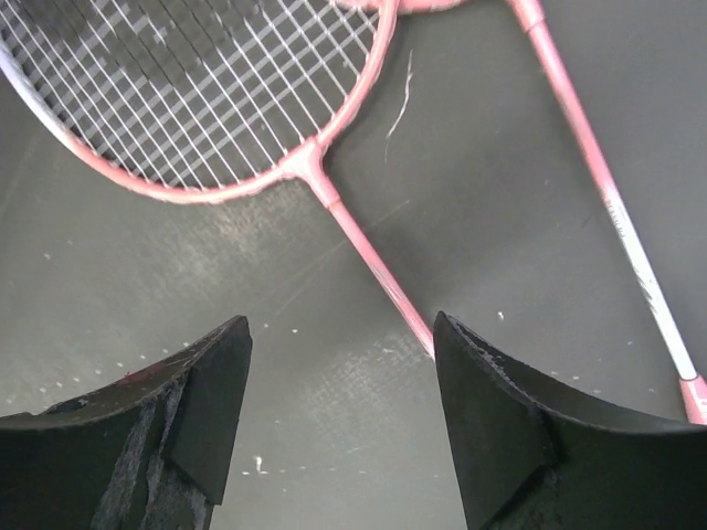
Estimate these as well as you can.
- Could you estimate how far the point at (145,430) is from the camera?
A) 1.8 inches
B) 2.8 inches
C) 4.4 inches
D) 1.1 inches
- B
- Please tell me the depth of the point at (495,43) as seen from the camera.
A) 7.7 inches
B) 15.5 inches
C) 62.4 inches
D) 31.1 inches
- A
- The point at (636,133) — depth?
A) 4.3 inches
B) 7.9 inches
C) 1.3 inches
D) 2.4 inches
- B
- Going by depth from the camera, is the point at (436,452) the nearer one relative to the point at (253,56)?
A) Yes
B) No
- B
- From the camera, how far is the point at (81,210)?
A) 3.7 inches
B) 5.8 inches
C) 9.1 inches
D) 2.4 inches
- C
